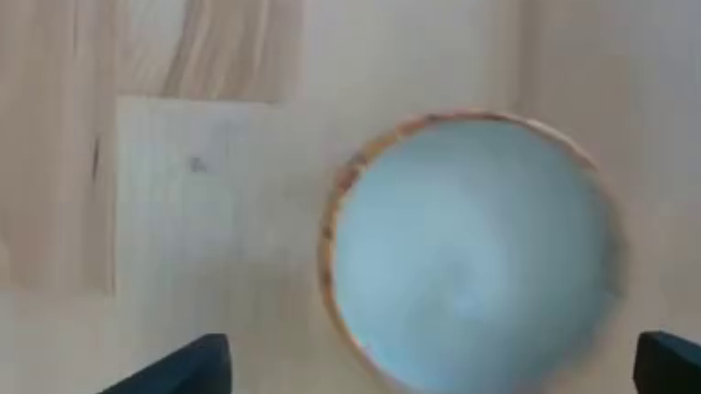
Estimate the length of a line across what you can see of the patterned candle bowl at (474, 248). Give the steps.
True size ~ 7.2 cm
Edge pixels: (319, 258), (623, 258)
Apparent size = 623 - 319 = 304 px
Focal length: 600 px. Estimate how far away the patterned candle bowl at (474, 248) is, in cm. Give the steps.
Depth = focal length * true size / apparent size = 600 * 7.2 / 304 = 14.2 cm
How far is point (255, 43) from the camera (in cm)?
13.2
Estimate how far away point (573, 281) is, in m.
0.14
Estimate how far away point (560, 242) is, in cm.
14.1
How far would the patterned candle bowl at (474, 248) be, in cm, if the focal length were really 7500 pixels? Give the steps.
Depth = focal length * true size / apparent size = 7500 * 7.2 / 304 = 177.6 cm
